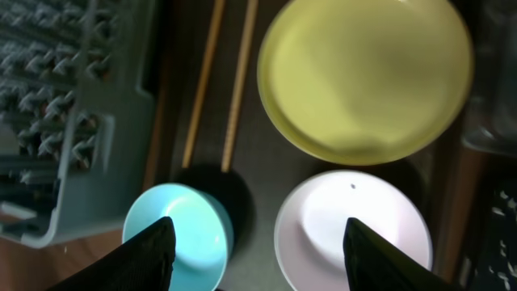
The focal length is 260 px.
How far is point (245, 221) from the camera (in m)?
0.285
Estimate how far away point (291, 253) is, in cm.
24.2
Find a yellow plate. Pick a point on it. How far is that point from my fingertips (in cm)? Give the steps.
Where the fingertips would meet: at (255, 240), depth ≈ 9.5 cm
Yellow plate: at (365, 60), depth ≈ 26.0 cm
Forward = object depth - fingertip depth = 26.0 - 9.5 = 16.5 cm
Right of the fingertips ≈ 10.9 cm
Down from the fingertips ≈ -11.9 cm
Straight-line distance = sqrt(forward^2 + right^2 + down^2) = sqrt(16.5^2 + 10.9^2 + (-11.9)^2) = 23.1 cm
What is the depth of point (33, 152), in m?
0.363
